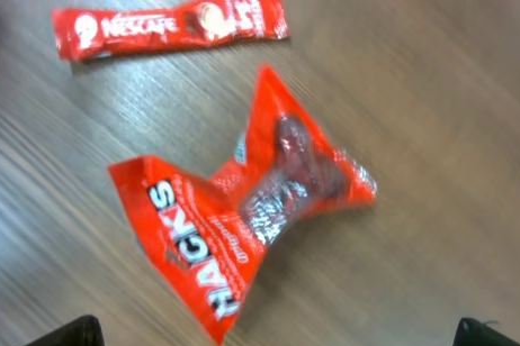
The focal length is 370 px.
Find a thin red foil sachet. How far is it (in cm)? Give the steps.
Position in the image: (203, 24)
Endpoints: (55, 35), (286, 22)
Span in the image = sqrt((286 - 55)**2 + (35 - 22)**2) = 231 px
Real span ~ 15.5 cm
Distance = focal length * real span / span in the image = 370 * 15.5 / 231 = 24.8 cm
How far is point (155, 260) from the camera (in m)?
0.204
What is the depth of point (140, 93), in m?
0.253
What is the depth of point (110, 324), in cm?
24.2
